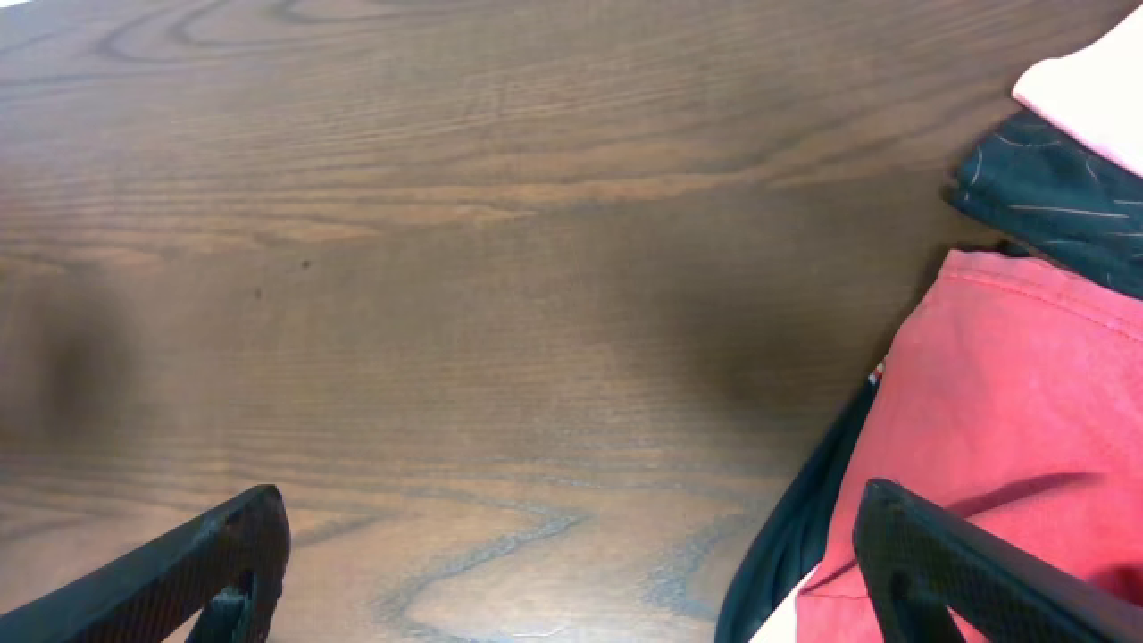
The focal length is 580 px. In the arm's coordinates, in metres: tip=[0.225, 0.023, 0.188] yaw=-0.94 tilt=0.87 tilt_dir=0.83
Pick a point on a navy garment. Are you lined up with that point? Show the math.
Navy garment: at (1042, 188)
Spot straight below the gripper: (665, 562)
Error right in the image ≈ 0.196 m
Error up in the image ≈ 0.168 m
Image right, in the arm's axes = (cos(yaw), sin(yaw)) = (cos(-0.94), sin(-0.94)) = (0.590, -0.808)
Image up, in the arm's axes = (-sin(yaw), cos(yaw)) = (0.808, 0.590)
Move = error right * image right + error up * image up = 0.196 * (0.590, -0.808) + 0.168 * (0.808, 0.590) = (0.251, -0.059) m
Target = tip + move = (0.225, 0.023) + (0.251, -0.059) = (0.476, -0.036) m
Distance to move = sqrt(0.251^2 + (-0.059)^2) = 0.258 m
Lined up (within 0.02 m)? 0.258 >= 0.02, so no
